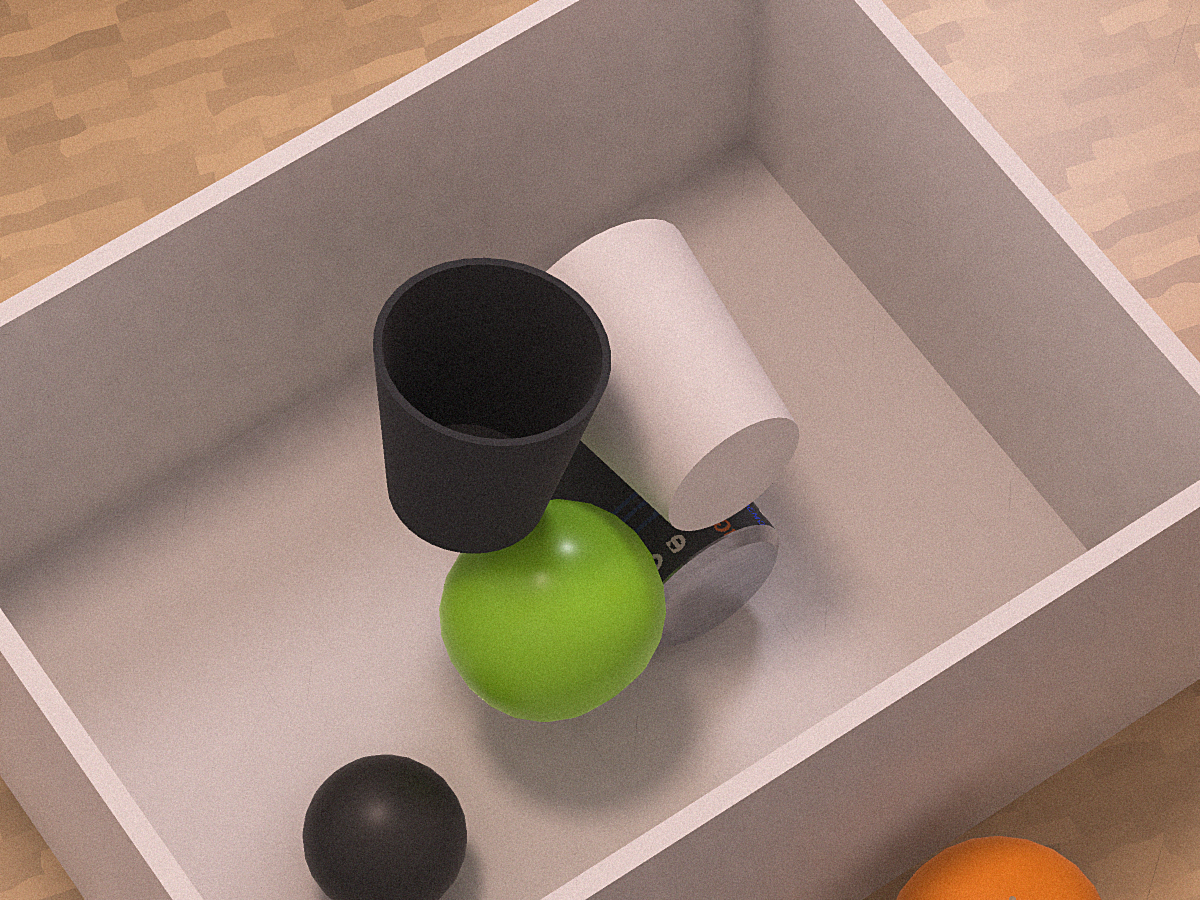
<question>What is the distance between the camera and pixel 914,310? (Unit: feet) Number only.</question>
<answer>5.3</answer>
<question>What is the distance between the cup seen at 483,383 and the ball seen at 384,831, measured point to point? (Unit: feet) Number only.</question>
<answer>0.5</answer>
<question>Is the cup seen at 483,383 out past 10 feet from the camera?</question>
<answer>nope</answer>
